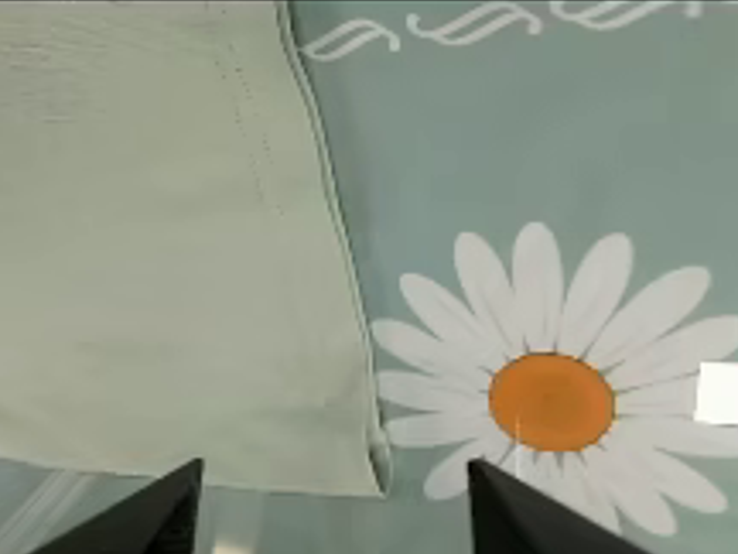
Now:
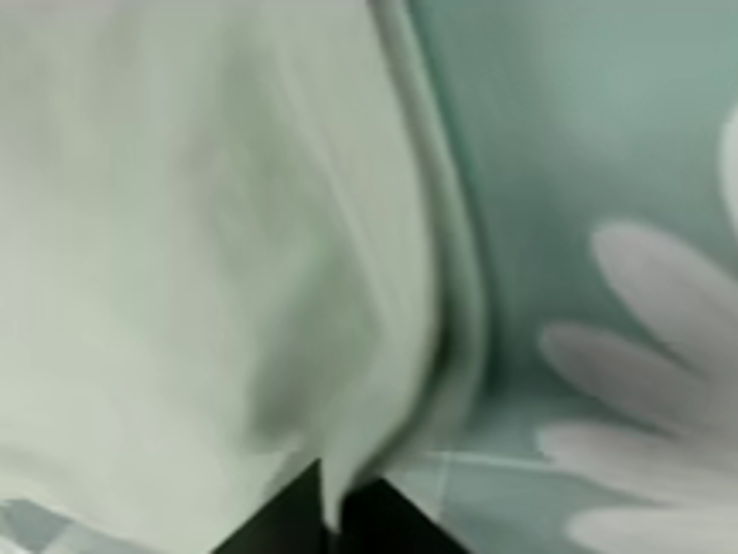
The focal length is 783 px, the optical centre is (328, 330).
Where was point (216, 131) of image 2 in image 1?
[207, 202]
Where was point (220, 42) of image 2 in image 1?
[220, 158]
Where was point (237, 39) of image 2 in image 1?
[230, 157]
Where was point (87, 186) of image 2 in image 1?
[108, 224]
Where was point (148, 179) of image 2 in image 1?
[155, 224]
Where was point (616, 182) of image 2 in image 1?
[416, 246]
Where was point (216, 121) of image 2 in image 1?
[209, 196]
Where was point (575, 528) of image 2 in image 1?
[387, 431]
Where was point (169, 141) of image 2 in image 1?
[176, 204]
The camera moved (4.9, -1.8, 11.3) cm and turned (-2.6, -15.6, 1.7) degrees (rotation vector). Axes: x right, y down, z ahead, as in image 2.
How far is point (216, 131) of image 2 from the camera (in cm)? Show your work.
Match in image 1: (207, 202)
Lens distortion: small
Without the rotation = (207, 202) rotated by (2.6, 15.6, -1.7) degrees = (417, 166)
Disparity in x = 417 − 216 = 201 px
Pixels from centre = 417 − 328 = 89 px
Depth = (focal length × move right − pixels from centre × move ahead) / disparity = (783 × 4.9 − 89 × 11.3) / 201 = (3836.7 − 1005.7) / 201 = 2831 / 201 = 14.1 cm
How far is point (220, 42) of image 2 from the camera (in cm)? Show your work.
Match in image 1: (220, 158)
Lens distortion: small
Without the rotation = (220, 158) rotated by (2.6, 15.6, -1.7) degrees = (429, 121)
Disparity in x = 429 − 220 = 209 px
Pixels from centre = 429 − 328 = 101 px
Depth = (focal length × move right − pixels from centre × move ahead) / disparity = (783 × 4.9 − 101 × 11.3) / 209 = (3836.7 − 1141.3) / 209 = 2695.4 / 209 = 12.9 cm
